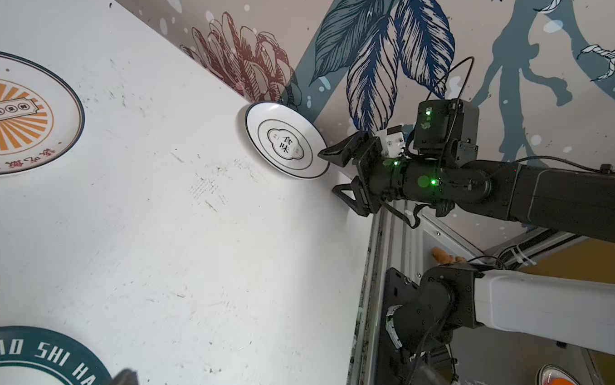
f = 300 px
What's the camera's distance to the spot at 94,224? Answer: approximately 316 millimeters
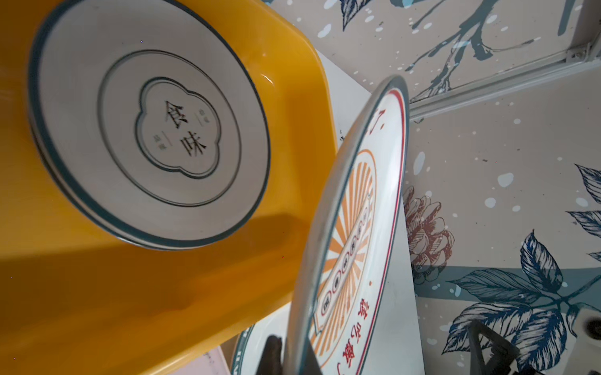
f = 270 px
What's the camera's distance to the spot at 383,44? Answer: approximately 534 millimeters
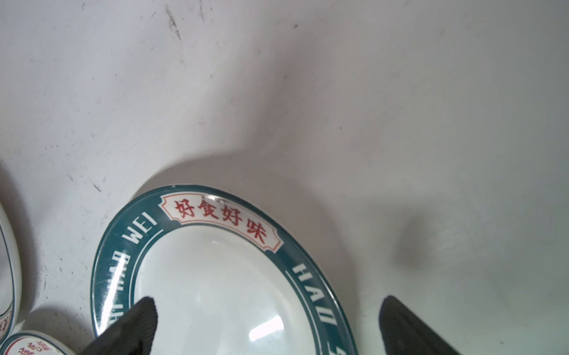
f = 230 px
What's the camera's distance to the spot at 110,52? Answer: approximately 148 millimeters
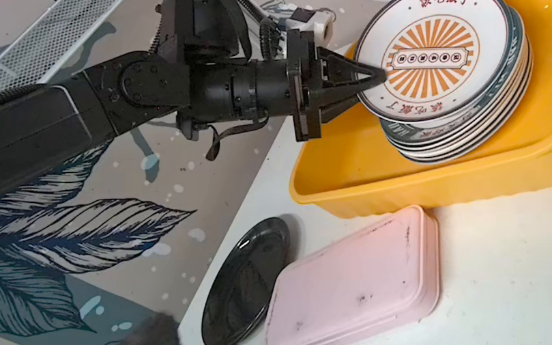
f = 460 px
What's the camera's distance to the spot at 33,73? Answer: approximately 692 millimeters
